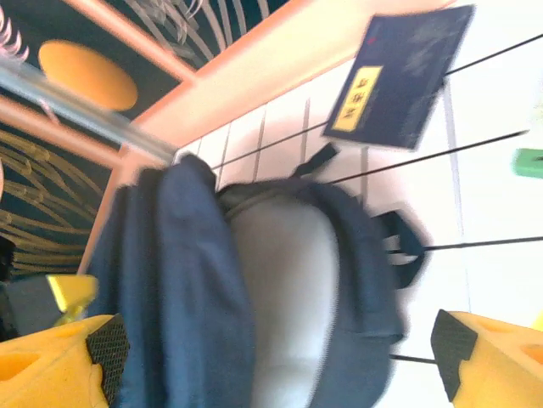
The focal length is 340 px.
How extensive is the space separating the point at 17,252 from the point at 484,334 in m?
0.73

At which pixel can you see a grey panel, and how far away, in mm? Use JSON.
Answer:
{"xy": [284, 289], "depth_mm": 306}

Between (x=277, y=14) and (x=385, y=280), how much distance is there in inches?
15.71

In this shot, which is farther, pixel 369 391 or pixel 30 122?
pixel 30 122

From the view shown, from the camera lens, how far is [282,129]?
1.804 ft

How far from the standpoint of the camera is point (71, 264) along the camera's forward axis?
2.163 feet

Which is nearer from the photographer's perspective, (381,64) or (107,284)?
(107,284)

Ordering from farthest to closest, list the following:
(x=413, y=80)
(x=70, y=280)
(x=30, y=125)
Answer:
(x=30, y=125), (x=413, y=80), (x=70, y=280)

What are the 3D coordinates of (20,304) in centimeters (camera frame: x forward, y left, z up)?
(26.6, 20.1, -7.8)

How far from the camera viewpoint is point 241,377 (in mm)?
232

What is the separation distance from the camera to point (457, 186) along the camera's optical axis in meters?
0.32

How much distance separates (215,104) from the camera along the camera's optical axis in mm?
670

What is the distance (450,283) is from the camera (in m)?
0.30

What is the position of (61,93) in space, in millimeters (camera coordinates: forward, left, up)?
(679, 429, 232)

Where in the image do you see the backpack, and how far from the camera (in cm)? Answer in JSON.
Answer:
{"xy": [178, 280], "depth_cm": 24.2}

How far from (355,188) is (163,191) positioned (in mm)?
230

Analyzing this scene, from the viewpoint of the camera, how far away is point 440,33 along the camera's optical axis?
391 mm

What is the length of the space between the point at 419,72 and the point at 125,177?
645mm

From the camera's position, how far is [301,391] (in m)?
0.27
